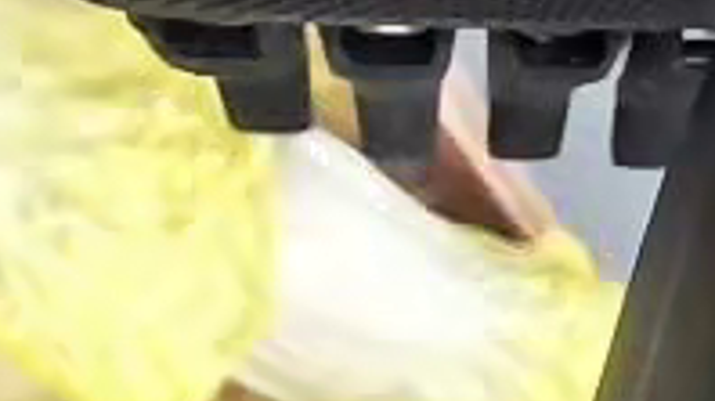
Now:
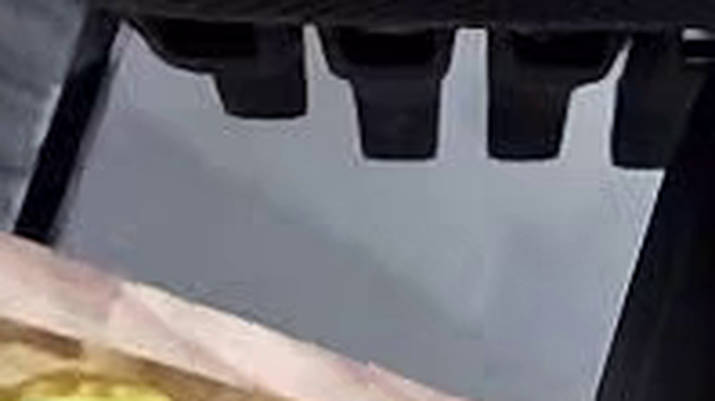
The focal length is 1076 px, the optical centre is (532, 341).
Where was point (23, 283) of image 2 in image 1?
out of view
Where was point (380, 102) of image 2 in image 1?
on the gripper
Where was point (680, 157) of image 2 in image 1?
on the gripper
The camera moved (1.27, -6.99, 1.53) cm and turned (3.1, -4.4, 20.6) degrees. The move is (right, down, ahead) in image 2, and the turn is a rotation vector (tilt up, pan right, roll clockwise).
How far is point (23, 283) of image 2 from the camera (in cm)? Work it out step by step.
Same point in image 1: out of view, so can't triangulate
Depth by eye: about 21.6 cm
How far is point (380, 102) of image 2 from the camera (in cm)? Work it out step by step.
Same point in image 1: it moves with the camera, so can't triangulate
Depth by eye: about 13.6 cm
